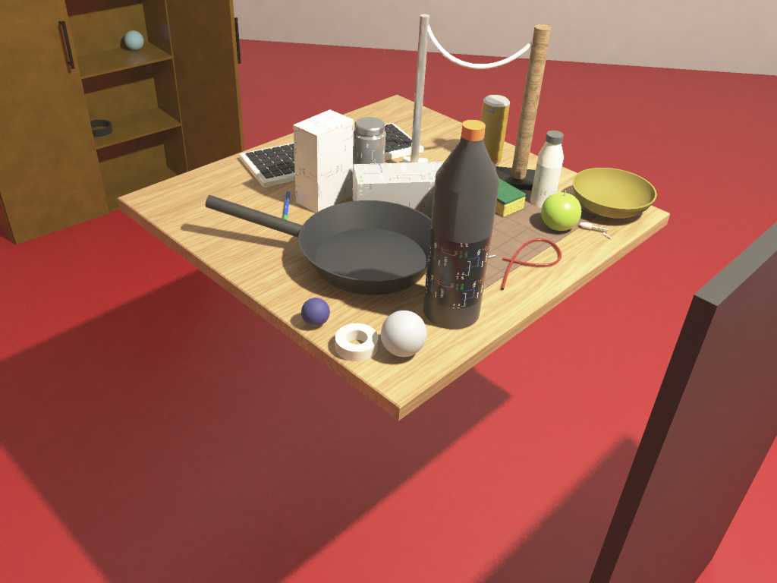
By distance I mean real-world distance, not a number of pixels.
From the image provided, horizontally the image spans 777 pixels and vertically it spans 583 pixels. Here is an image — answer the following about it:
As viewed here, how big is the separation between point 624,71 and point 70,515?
3.600 meters

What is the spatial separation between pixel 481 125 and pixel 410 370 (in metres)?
0.348

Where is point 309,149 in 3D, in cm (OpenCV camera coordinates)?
(-13.8, -24.8, 132.0)

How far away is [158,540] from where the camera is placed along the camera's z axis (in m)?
1.724

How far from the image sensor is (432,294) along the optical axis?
3.680ft

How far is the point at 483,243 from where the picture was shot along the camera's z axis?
1060 millimetres

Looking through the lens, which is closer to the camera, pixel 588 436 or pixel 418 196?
pixel 418 196

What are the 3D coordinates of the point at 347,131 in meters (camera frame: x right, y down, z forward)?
(-0.072, -0.284, 1.350)

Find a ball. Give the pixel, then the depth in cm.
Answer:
(315, 311), 110.6 cm

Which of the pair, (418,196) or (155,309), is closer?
(418,196)

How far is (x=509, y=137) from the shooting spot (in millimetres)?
3455

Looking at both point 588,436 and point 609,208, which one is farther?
point 588,436

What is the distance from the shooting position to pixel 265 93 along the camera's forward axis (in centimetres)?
372.6

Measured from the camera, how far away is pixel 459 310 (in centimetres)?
111.9

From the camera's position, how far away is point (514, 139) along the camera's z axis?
3.445m

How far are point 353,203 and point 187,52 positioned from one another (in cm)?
157.2

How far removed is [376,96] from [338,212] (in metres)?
2.577

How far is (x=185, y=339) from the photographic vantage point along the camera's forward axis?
2.268m
